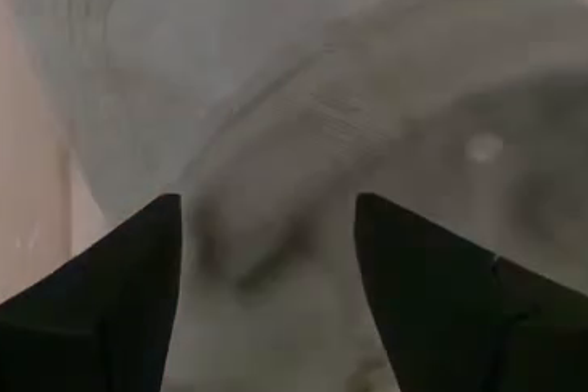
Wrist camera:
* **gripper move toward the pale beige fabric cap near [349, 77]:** Right: 2.5 cm, up: 1.9 cm and forward: 4.6 cm.
